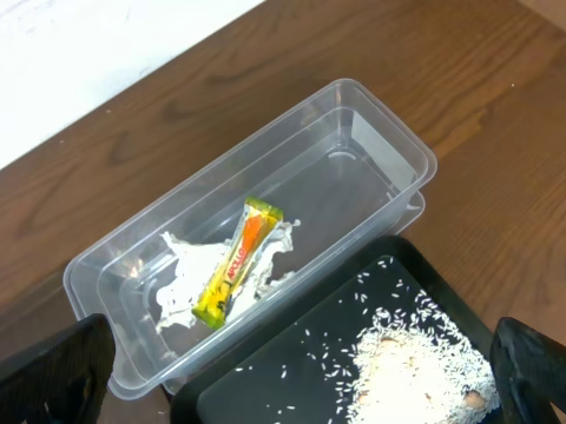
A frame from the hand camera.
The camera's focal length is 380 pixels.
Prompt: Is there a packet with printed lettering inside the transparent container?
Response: Yes, there is one.

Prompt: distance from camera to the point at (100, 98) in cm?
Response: Approx. 53.2cm

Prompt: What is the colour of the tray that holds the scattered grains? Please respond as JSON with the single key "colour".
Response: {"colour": "black"}

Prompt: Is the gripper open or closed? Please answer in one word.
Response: Open

